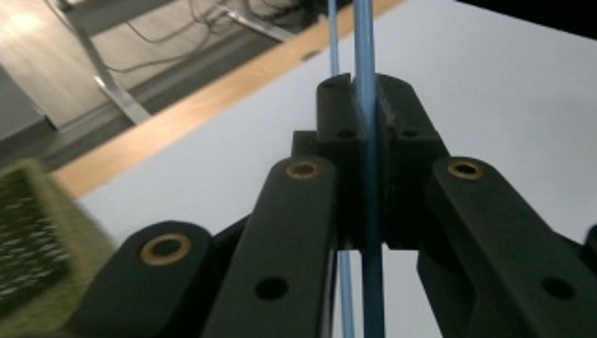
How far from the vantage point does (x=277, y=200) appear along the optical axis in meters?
0.07

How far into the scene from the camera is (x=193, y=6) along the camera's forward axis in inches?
92.17

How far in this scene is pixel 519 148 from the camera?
40.8 centimetres

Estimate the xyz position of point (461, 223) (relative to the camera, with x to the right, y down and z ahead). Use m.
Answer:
(0.027, 0.009, 0.064)

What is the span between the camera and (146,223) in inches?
16.84

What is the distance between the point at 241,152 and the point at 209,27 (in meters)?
1.87

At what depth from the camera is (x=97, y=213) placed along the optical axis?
1.474ft

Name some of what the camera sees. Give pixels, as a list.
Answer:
- blue hanger [364, 64]

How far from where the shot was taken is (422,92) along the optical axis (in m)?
0.50

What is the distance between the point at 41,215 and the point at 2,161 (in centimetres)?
152.7

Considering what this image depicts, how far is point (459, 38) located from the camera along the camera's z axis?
1.861 feet

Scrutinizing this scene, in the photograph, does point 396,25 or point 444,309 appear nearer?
point 444,309

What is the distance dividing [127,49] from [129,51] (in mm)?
24

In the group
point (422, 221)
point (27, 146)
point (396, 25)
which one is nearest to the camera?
point (422, 221)

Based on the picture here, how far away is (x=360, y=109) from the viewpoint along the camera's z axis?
10.2cm

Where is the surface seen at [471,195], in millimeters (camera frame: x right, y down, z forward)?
(31, 5, 70)

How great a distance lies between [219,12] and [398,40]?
6.192 ft

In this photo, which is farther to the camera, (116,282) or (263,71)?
(263,71)
